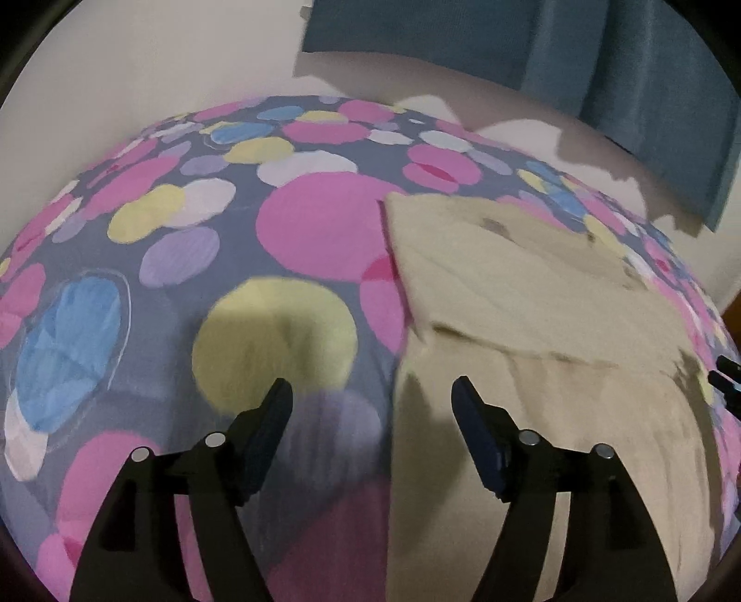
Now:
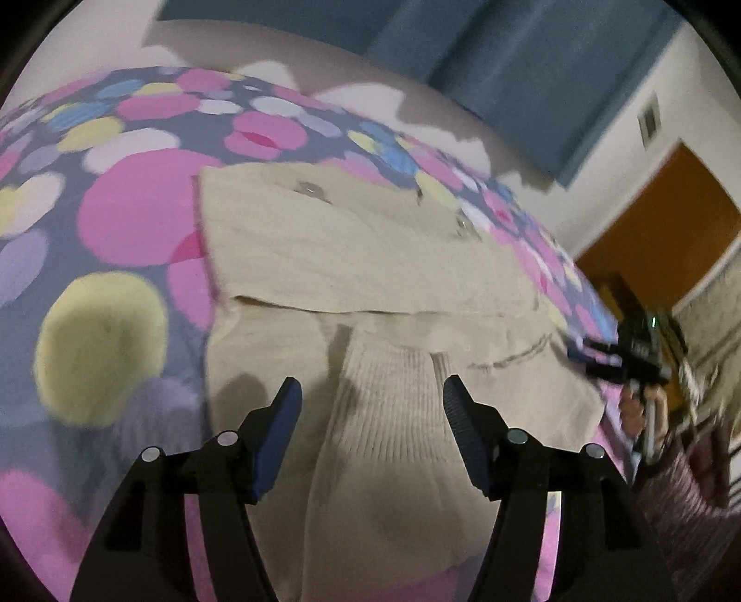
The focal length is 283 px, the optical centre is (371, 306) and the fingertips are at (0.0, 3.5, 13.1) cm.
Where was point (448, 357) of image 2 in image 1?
[615, 412]
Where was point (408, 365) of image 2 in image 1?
[583, 416]
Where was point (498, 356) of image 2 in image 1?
[654, 416]
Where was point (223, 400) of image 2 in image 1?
[408, 427]
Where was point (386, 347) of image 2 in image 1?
[566, 396]
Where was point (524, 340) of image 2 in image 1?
[677, 401]
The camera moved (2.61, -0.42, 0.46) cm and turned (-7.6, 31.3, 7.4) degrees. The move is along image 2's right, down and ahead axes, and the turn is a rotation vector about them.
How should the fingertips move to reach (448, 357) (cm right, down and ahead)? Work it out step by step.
In image 1: (615, 412)
Lens distortion: too large to triangulate
Estimated depth ≈ 20.6 cm
Right of the camera ≈ 5.9 cm
Down from the camera ≈ 3.9 cm
From the fingertips = (right, down, depth) − fingertips = (5.9, 3.9, 20.6) − (0.0, 3.5, 13.1) = (5.9, 0.4, 7.5) cm
Is that point where the fingertips would close? no
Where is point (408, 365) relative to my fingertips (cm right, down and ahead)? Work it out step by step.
In image 1: (583, 416)
Lens distortion: too large to triangulate
Estimated depth ≈ 18.2 cm
Right of the camera = (x − centre x) × depth ÷ focal length = (408 − 371) × 18.2 ÷ 283 = 2.4 cm
Down from the camera = (y − centre y) × depth ÷ focal length = (365 − 306) × 18.2 ÷ 283 = 3.8 cm
From the fingertips = (right, down, depth) − fingertips = (2.4, 3.8, 18.2) − (0.0, 3.5, 13.1) = (2.4, 0.3, 5.1) cm
Is that point where the fingertips would close? no
